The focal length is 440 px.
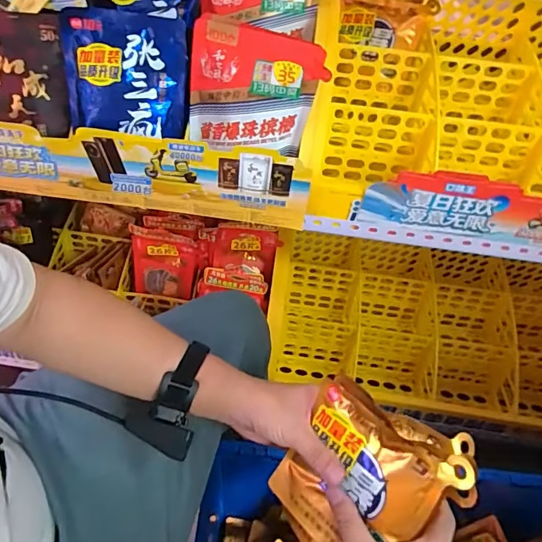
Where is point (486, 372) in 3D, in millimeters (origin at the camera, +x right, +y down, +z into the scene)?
(438, 194, 960)

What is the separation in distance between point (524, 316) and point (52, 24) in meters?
1.00

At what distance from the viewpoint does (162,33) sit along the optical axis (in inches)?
19.08

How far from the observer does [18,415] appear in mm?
511

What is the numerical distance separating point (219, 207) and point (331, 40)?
29.5 cm

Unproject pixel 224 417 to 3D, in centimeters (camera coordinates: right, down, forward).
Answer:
(-5.1, 14.5, 48.2)

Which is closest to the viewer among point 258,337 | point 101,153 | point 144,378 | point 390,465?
point 390,465

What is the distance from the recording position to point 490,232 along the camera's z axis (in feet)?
1.90

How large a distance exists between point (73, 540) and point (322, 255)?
0.73m

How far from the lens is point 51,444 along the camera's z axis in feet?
1.67

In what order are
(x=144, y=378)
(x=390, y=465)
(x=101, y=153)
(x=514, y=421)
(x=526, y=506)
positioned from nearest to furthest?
(x=390, y=465), (x=144, y=378), (x=101, y=153), (x=526, y=506), (x=514, y=421)

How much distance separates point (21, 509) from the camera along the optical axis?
0.44m

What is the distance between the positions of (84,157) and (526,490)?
80.6 centimetres

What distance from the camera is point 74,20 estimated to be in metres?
0.47

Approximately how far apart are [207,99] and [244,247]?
0.40m

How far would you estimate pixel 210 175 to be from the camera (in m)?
0.55

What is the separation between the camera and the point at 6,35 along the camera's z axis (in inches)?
19.53

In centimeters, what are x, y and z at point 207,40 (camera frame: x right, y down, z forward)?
(-7.6, -27.8, 48.3)

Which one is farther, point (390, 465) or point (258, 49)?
point (258, 49)

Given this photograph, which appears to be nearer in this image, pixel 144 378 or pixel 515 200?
pixel 144 378

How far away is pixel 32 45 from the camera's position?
0.51 metres

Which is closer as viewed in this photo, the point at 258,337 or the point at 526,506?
the point at 258,337

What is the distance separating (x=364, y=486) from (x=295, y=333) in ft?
1.72
